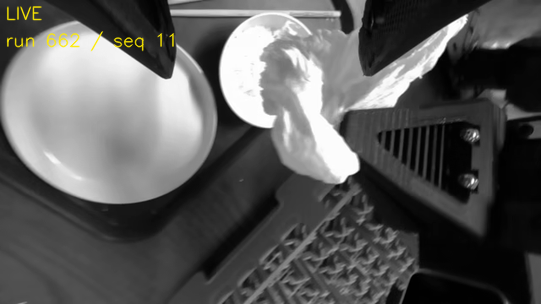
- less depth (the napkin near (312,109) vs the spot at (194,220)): the napkin near (312,109)
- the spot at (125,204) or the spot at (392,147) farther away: the spot at (125,204)
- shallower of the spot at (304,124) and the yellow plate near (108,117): the spot at (304,124)
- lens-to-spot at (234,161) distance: 0.357 m
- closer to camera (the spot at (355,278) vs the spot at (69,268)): the spot at (69,268)
